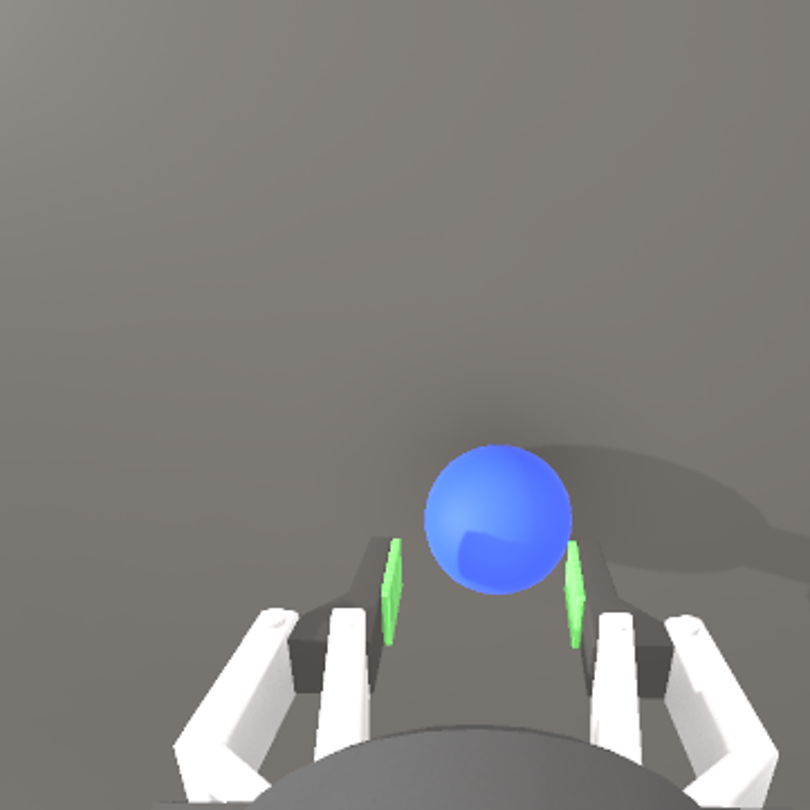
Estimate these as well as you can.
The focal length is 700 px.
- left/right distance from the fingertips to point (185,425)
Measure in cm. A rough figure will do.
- From here, 9 cm left.
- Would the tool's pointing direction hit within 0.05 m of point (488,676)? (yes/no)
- No.
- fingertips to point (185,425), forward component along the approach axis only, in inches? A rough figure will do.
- 2 in.
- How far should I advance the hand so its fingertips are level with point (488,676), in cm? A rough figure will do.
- It's 5 cm.
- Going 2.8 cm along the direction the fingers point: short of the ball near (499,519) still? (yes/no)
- No.
